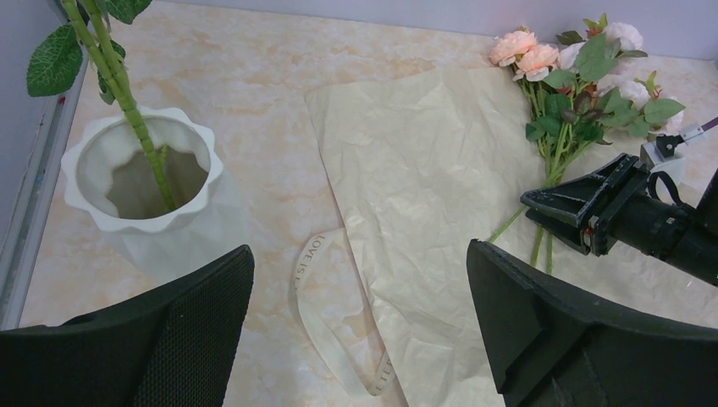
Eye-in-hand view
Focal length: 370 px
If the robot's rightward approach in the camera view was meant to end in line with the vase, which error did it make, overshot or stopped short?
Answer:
overshot
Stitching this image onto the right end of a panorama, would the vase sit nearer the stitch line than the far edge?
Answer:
yes
